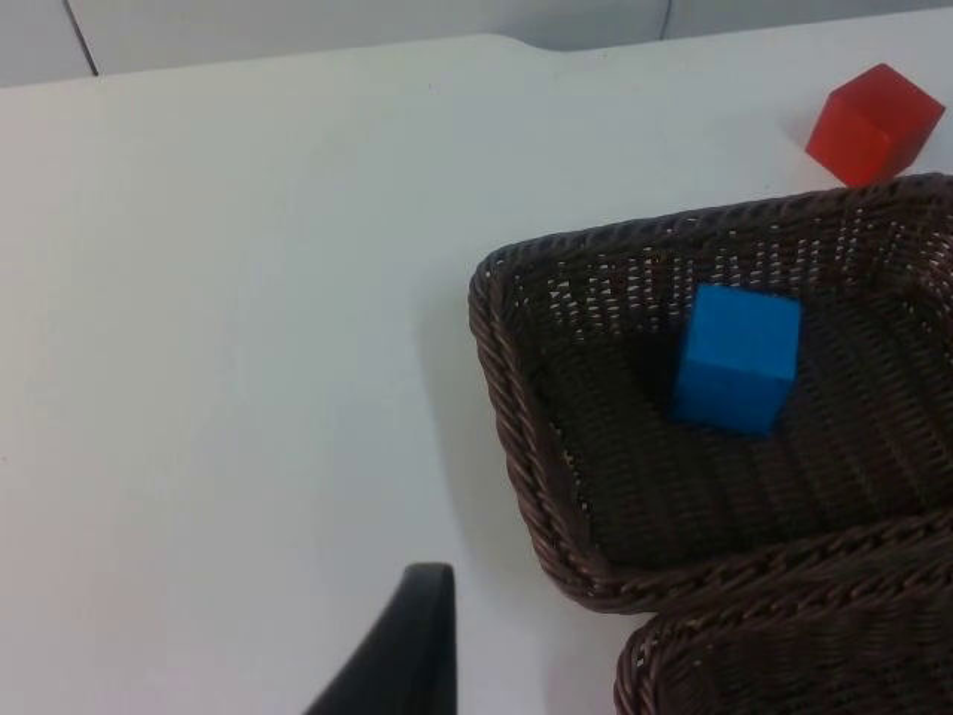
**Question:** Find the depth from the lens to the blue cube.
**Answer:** The camera sees the blue cube at a depth of 16.7 inches.

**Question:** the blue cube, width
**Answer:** The breadth of the blue cube is about 2.0 inches.

